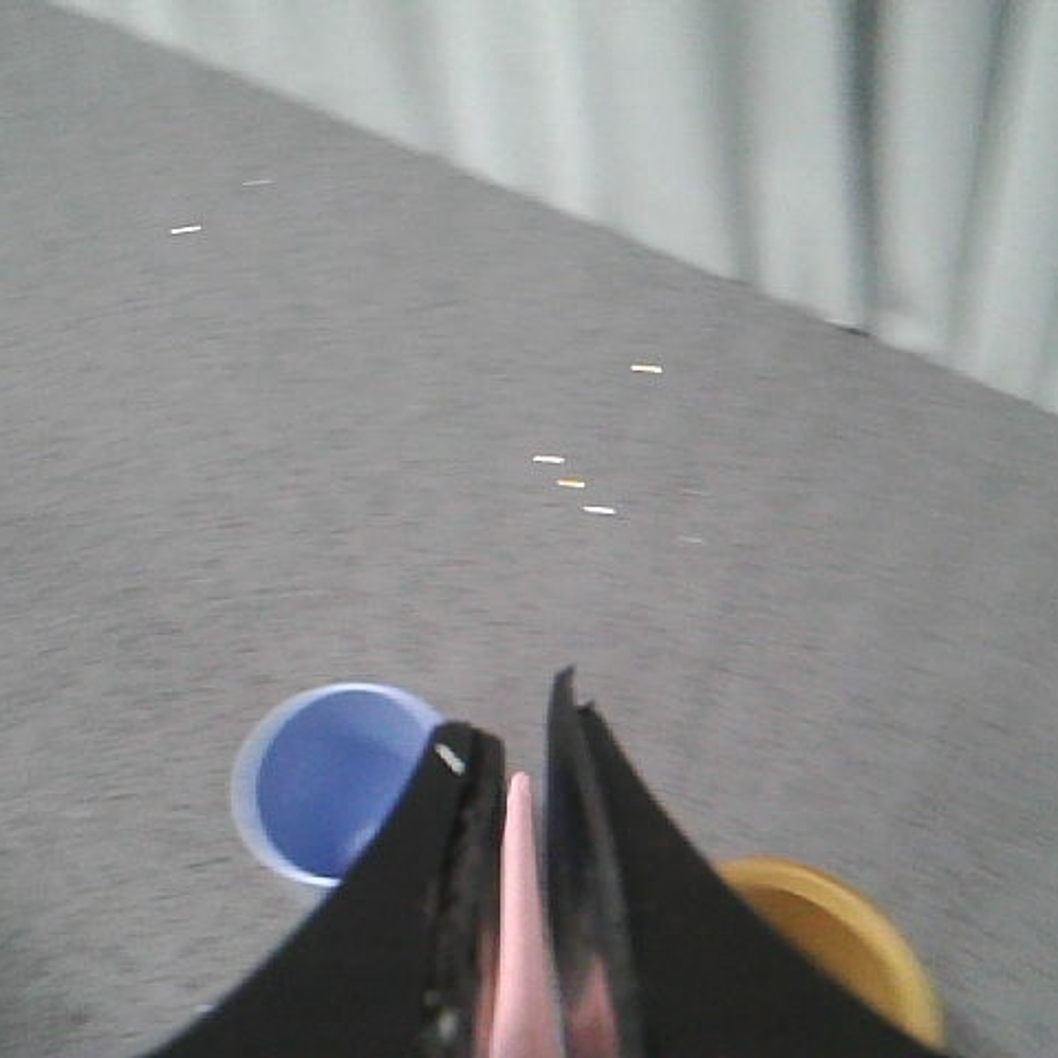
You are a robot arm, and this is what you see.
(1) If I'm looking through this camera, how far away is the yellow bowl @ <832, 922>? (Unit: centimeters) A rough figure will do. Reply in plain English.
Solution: Around 35 centimeters.
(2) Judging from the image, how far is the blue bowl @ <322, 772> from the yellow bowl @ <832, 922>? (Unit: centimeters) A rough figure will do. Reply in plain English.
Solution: Around 20 centimeters, point to point.
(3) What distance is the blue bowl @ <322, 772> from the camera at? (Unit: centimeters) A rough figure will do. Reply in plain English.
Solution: Somewhere near 44 centimeters.
